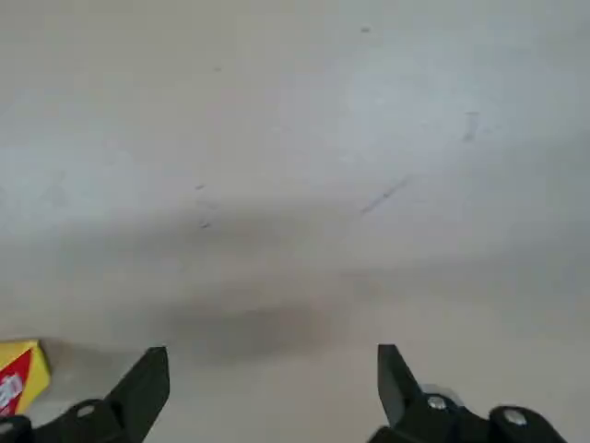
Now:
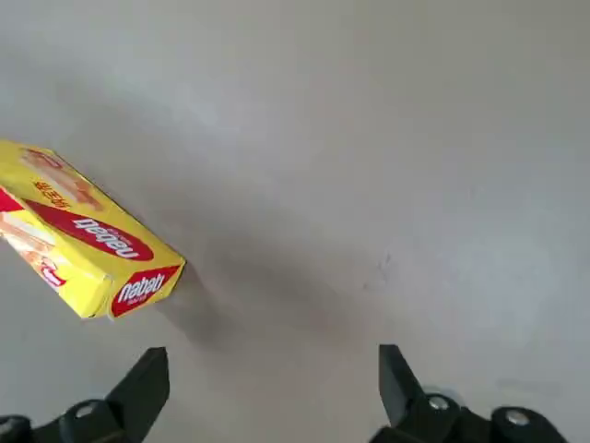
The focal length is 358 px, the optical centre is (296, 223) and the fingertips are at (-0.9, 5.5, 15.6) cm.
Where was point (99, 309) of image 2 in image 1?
out of view
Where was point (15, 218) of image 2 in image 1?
out of view
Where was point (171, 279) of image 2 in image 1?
[32, 368]
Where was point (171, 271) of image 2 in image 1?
[23, 363]
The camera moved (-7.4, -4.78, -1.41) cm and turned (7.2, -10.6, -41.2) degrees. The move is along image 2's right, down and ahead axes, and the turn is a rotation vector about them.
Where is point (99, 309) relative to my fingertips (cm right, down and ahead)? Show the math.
Match in image 1: out of view, so can't triangulate
Depth ≈ 24.3 cm
Right of the camera = (x - centre x) · depth / focal length = (99 - 296) · 24.3 / 358 = -13.4 cm
Down from the camera = (y - centre y) · depth / focal length = (309 - 223) · 24.3 / 358 = 5.8 cm
From the fingertips = (right, down, depth) - fingertips = (-13.4, 5.8, 24.3) - (-0.9, 5.5, 15.6) = (-12.5, 0.3, 8.7) cm
Between the fingers? no
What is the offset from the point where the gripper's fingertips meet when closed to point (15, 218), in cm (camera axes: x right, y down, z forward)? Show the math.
Match in image 1: out of view, so can't triangulate
Depth ≈ 25.3 cm
Right of the camera ≈ -20.1 cm
Down from the camera ≈ -0.4 cm
From the fingertips = (right, down, depth) - fingertips = (-20.1, -0.4, 25.3) - (-0.9, 5.5, 15.6) = (-19.2, -5.9, 9.7) cm
Between the fingers? no
